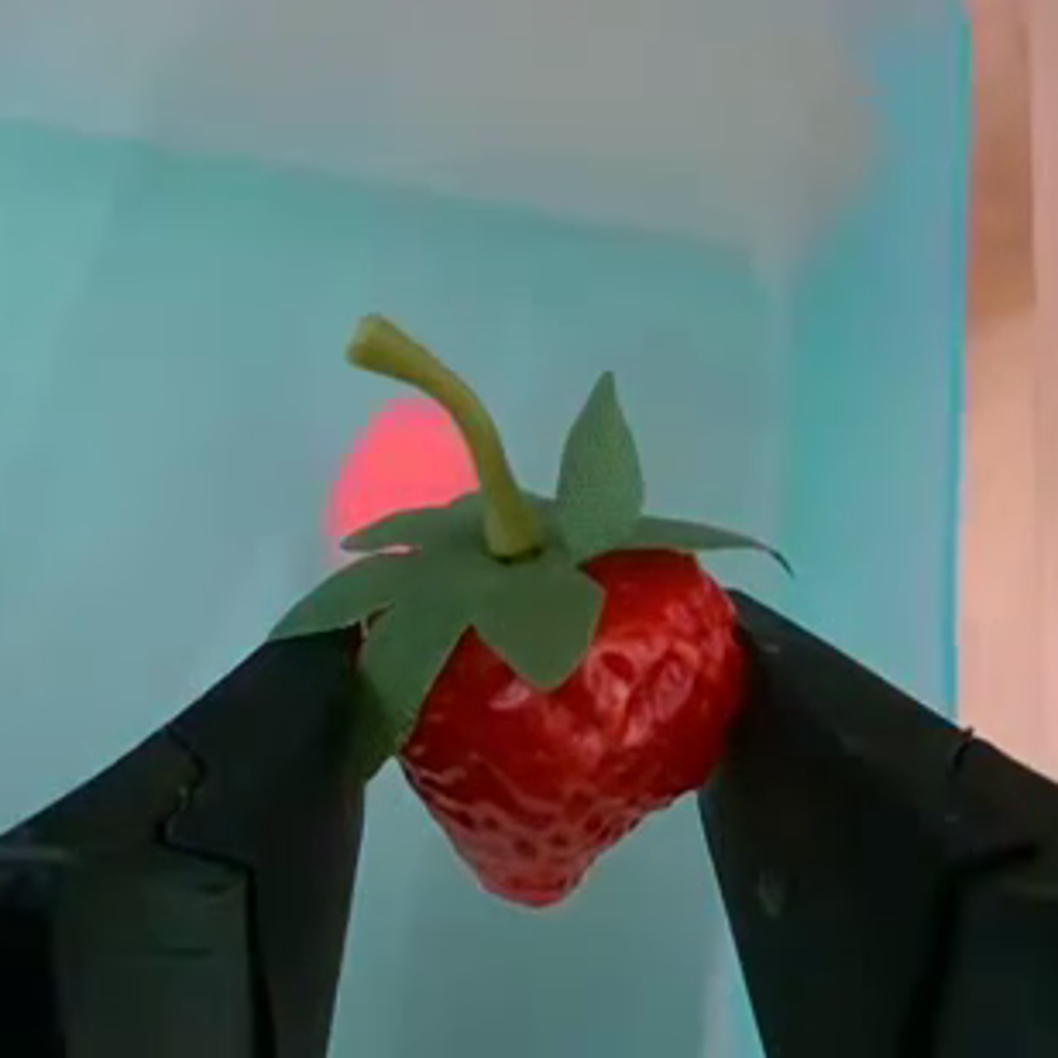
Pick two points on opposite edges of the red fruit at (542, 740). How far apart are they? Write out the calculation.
Physical span ≈ 3.0 cm
Edges: (443, 823), (724, 591)
Span in pixels = √((724 − 443)² + (823 − 591)²) = 364 px
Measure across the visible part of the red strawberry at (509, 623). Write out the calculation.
Physical span ≈ 3.7 cm
Edges: (335, 576), (739, 687)
Span in pixels = √((739 − 335)² + (687 − 576)²) = 419 px
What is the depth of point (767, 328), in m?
0.219
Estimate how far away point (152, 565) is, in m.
0.196
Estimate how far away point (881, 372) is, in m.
0.214
